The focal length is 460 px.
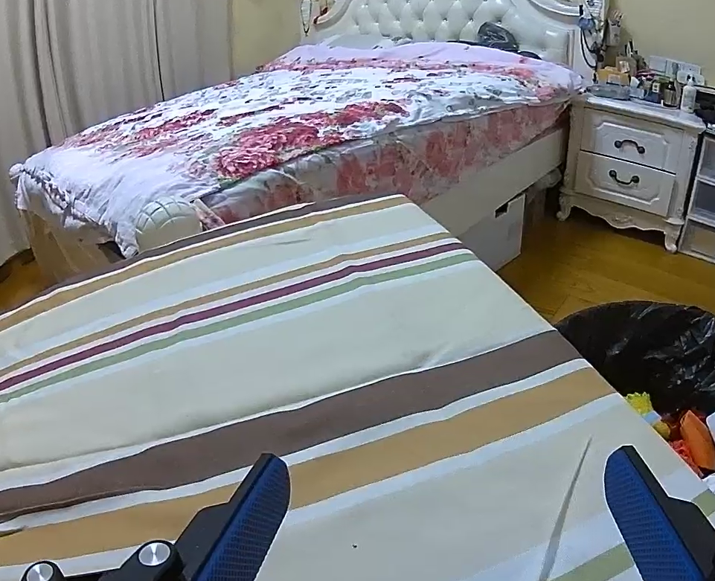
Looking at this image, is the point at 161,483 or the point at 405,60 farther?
the point at 405,60

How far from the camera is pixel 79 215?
728 mm

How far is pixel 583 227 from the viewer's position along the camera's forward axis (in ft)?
5.70

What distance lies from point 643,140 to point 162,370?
176.9 centimetres

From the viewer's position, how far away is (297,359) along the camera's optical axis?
0.28 metres

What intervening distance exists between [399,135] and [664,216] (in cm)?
125.0

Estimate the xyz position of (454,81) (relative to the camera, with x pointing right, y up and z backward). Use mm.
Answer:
(273, 659, -1299)

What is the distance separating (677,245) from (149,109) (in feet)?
7.34

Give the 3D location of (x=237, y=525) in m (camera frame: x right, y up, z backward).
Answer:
(-0.026, -0.046, -0.082)

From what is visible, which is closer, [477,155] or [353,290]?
[353,290]

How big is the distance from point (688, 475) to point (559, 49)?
2.17 metres

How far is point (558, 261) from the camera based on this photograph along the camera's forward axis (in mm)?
1533

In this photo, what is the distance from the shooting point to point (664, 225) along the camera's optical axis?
1505mm

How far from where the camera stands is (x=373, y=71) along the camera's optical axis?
1692mm

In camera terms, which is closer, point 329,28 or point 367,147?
point 367,147

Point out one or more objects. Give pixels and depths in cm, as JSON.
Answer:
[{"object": "striped tablecloth", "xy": [217, 374], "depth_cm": 27.4}]

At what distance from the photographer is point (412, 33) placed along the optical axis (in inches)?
87.20

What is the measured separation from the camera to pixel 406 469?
20.0cm
